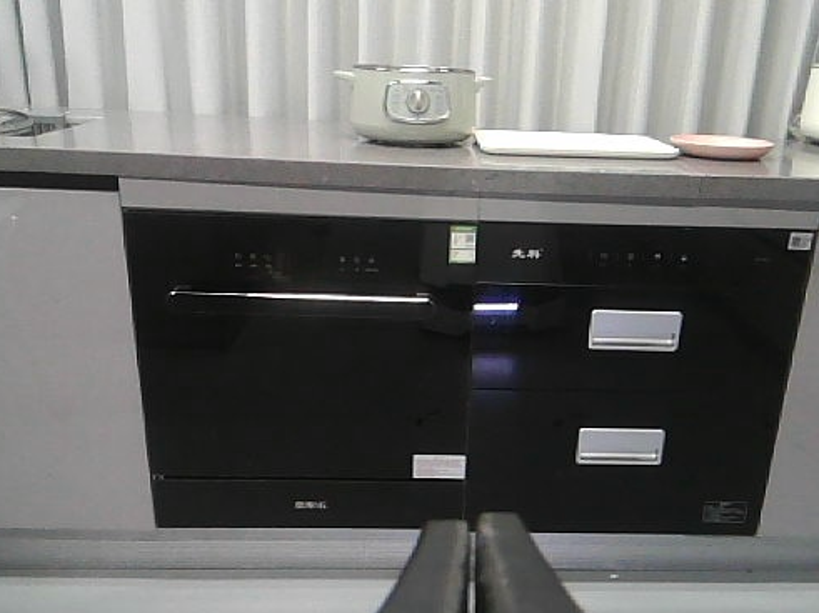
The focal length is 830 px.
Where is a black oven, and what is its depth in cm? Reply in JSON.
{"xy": [292, 385], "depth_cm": 146.9}
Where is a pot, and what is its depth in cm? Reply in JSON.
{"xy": [414, 102], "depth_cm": 157.4}
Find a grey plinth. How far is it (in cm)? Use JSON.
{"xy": [119, 550], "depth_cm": 159.1}
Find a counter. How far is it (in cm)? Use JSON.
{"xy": [52, 159], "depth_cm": 130.9}
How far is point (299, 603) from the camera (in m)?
1.611
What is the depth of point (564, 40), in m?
1.950
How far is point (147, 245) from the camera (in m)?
1.358
